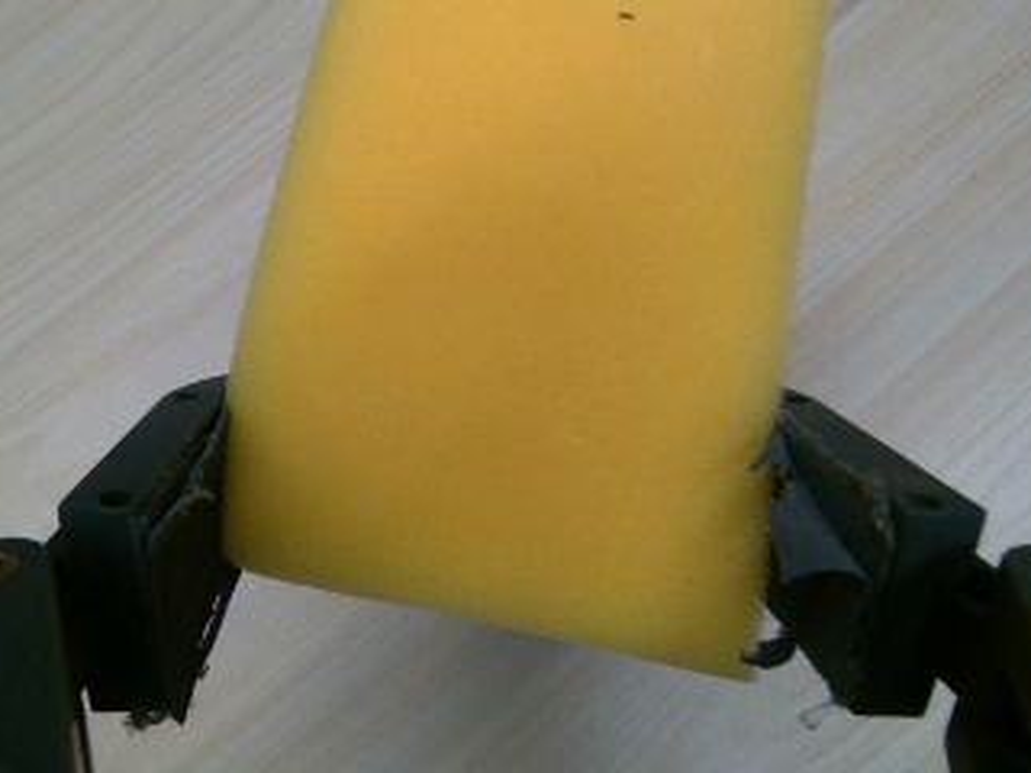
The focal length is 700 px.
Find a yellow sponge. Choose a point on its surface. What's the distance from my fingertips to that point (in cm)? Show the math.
Where the fingertips would meet: pixel (481, 433), depth ≈ 11.4 cm
Yellow sponge: pixel (510, 362), depth ≈ 8.4 cm
Ahead = object depth - fingertip depth = 8.4 - 11.4 = -3.0 cm
Right of the fingertips ≈ 0.1 cm
Down from the fingertips ≈ -1.0 cm
Total distance = √(ahead² + right² + down²) = √((-3.0)² + 0.1² + (-1.0)²) = 3.2 cm
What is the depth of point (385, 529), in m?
0.08
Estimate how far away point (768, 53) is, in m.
0.09
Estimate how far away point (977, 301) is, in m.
0.19
